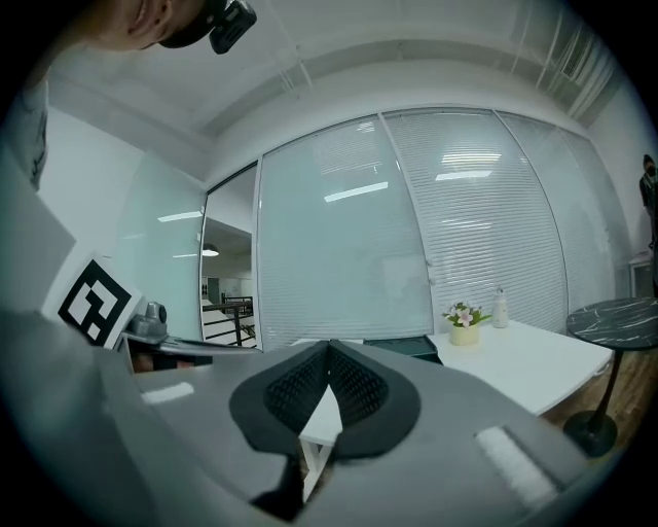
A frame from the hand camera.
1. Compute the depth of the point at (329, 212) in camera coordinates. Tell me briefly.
The distance from the camera to the point at (329, 212) is 0.982 m.
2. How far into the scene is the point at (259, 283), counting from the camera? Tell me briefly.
Seen from the camera, the point at (259, 283) lies at a depth of 1.111 m.
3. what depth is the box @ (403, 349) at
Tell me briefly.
The z-distance from the camera to the box @ (403, 349) is 0.466 m.
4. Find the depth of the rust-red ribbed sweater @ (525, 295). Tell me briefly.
I'd need a view that shows the rust-red ribbed sweater, and this one doesn't.
